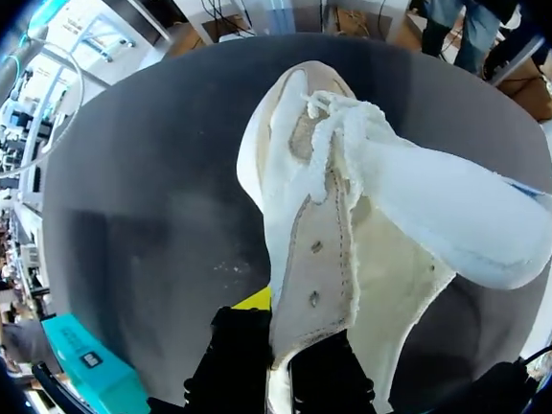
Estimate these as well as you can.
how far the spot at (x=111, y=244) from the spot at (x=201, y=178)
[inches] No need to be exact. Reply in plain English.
The straight-line distance between the spot at (x=111, y=244) and the spot at (x=201, y=178) is 9in.

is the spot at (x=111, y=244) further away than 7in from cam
yes

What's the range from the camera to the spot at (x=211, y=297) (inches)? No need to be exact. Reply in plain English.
The camera's distance to the spot at (x=211, y=297) comes out to 9in.

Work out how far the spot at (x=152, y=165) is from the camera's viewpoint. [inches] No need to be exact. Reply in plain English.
In camera coordinates, the spot at (x=152, y=165) has a depth of 10in.

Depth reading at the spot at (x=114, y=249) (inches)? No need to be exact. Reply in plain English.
The camera sees the spot at (x=114, y=249) at a depth of 10in.

